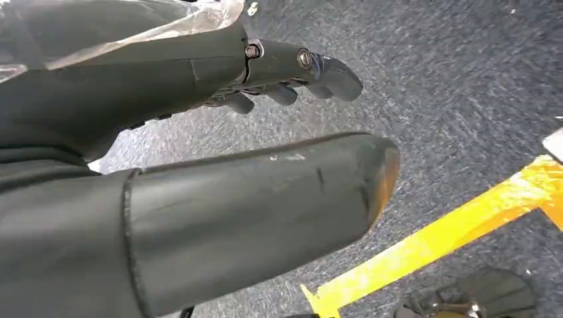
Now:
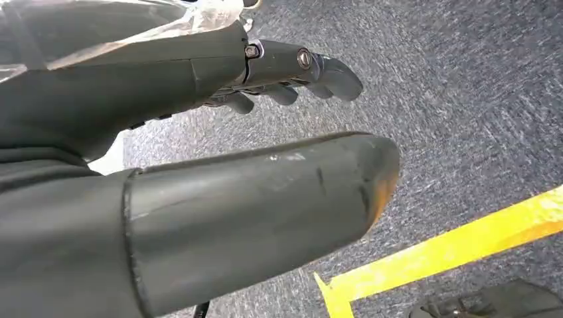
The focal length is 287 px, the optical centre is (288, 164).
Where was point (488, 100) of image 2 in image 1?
[443, 104]
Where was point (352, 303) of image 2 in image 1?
[340, 309]
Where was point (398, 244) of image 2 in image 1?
[377, 246]
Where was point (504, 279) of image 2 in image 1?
[475, 268]
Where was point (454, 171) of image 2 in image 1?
[420, 172]
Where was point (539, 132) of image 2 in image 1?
[488, 129]
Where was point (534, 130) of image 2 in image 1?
[484, 128]
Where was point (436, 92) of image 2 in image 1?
[397, 100]
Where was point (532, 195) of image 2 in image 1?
[490, 187]
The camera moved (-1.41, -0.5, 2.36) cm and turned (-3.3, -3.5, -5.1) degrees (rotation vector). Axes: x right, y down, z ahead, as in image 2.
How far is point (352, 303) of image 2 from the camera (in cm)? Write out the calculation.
In image 1: (340, 309)
Lens distortion: small
Without the rotation = (340, 309) rotated by (3.3, 3.5, 5.1) degrees = (344, 295)
Shift in x = 344 - 352 = -8 px, too small to triangulate
Depth by eye ≈ 64.4 cm
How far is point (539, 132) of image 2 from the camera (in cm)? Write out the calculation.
In image 1: (488, 129)
Lens distortion: small
Without the rotation = (488, 129) rotated by (3.3, 3.5, 5.1) degrees = (520, 130)
Shift in x = 520 - 539 = -19 px
Pixels from centre = 520 - 288 = 232 px
Depth = (focal length · move right - pixels from centre · move ahead) / shift = (287 · (-1.41) - 232 · 2.36) / (-19) = (-404.67 - 547.52) / (-19) = -952.19 / (-19) = 50.1 cm
